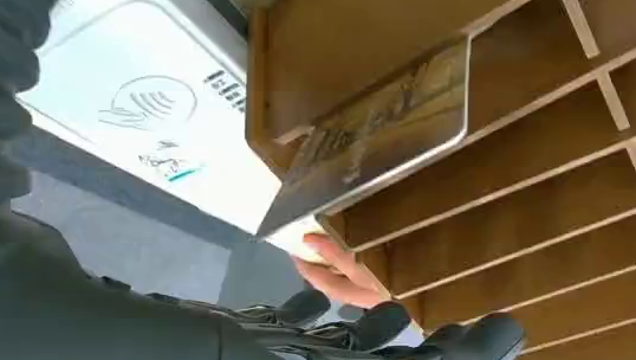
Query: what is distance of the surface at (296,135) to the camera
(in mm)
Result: 169mm.
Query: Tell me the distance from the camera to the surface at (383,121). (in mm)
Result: 125mm.
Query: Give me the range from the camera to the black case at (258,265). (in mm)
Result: Not in the image.
